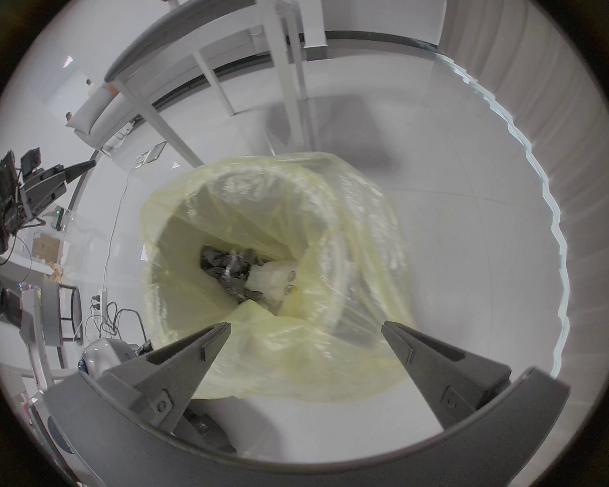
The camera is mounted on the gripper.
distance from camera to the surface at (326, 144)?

Approximately 45.3 cm

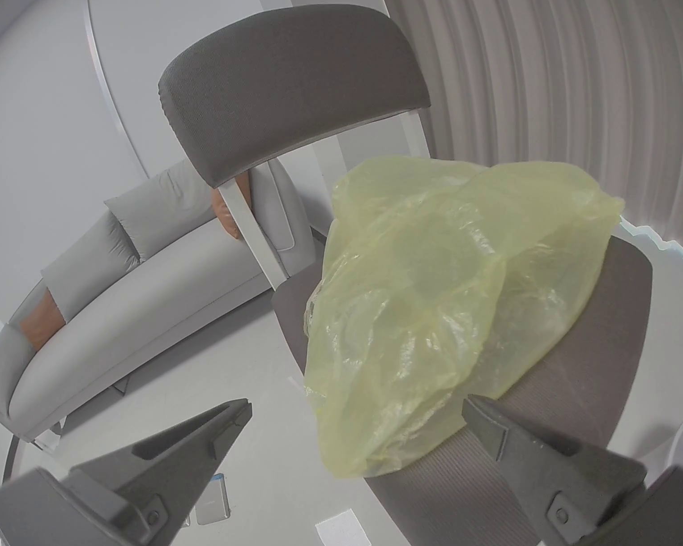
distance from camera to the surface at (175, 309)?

Approximately 77.4 cm

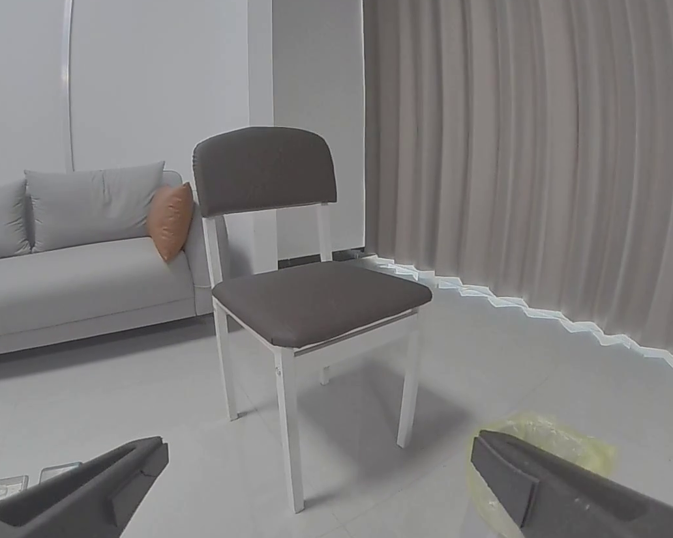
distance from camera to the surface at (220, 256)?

Approximately 132.7 cm

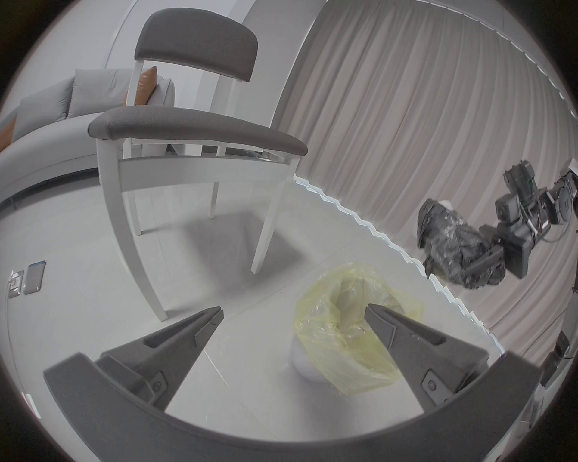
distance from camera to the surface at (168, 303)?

Approximately 34.3 cm

